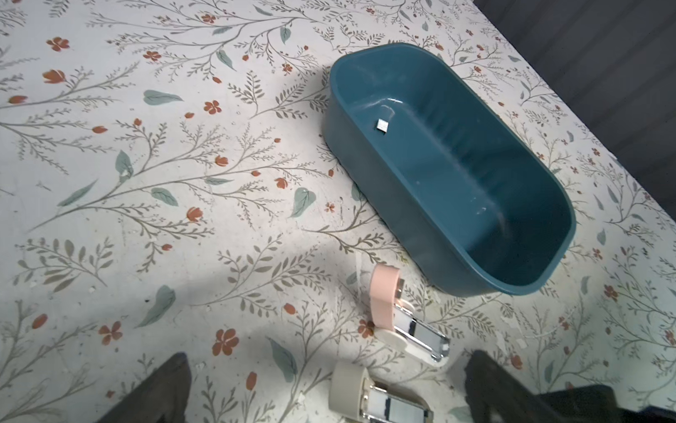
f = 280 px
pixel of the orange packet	no orange packet in view
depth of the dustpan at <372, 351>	not in frame
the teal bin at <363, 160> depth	24.7 centimetres
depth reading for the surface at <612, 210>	41.6 centimetres
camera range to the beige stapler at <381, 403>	18.6 centimetres
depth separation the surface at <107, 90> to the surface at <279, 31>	11.5 centimetres
